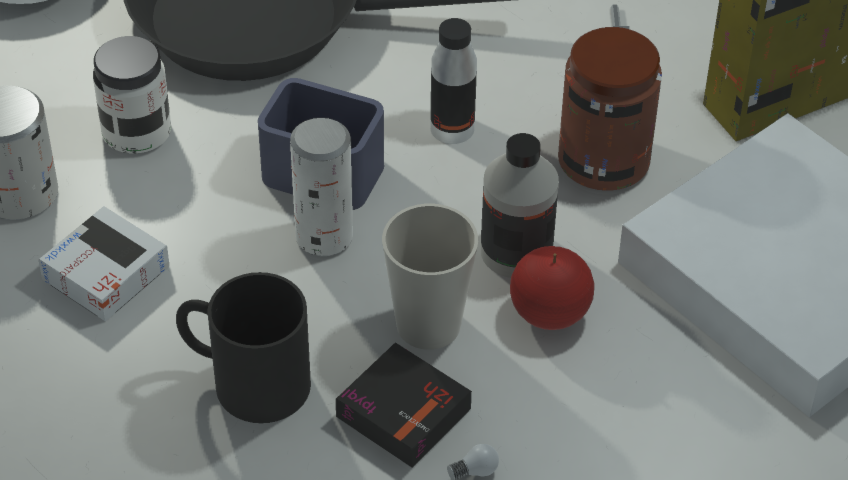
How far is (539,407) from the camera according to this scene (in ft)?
5.71

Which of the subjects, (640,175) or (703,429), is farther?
(640,175)

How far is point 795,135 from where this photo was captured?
189.1cm

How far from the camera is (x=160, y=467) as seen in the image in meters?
1.69

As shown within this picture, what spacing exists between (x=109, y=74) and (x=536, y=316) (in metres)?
0.46

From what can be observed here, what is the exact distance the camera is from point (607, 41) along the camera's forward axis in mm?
1848

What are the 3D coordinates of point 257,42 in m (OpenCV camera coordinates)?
(-0.169, -0.200, 2.041)

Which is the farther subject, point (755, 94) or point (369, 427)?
point (755, 94)

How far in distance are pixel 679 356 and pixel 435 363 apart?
8.50 inches

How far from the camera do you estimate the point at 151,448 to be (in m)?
1.71

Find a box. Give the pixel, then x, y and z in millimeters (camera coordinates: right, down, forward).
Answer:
(104, 263), at (-287, 21, 1807)

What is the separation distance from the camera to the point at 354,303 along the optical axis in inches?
71.52

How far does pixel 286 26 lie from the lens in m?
2.06

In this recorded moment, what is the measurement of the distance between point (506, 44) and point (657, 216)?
316 mm

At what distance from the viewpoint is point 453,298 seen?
5.667ft

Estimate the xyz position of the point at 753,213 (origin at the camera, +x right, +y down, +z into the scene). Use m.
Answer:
(0.298, -0.024, 1.824)

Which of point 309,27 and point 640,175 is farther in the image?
point 309,27

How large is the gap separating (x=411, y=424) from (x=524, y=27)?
539mm
